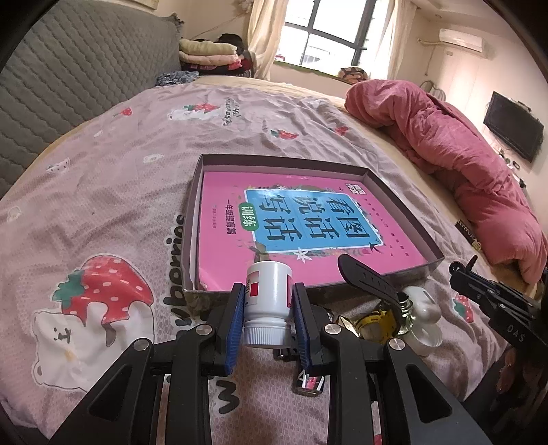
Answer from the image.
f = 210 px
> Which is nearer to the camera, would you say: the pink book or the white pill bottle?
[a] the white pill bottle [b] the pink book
[a] the white pill bottle
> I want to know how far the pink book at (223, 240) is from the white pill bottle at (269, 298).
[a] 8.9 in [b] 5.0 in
[b] 5.0 in
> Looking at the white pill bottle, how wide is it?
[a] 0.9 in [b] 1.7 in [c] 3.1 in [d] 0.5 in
[a] 0.9 in
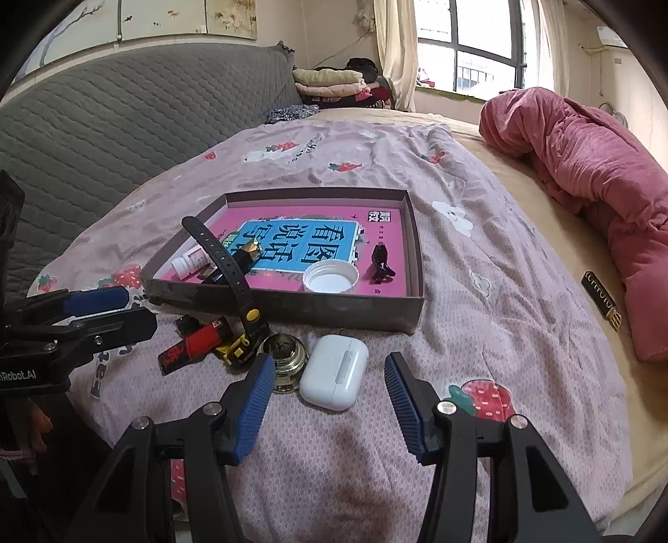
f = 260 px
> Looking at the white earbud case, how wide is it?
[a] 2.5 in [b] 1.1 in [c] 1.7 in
[c] 1.7 in
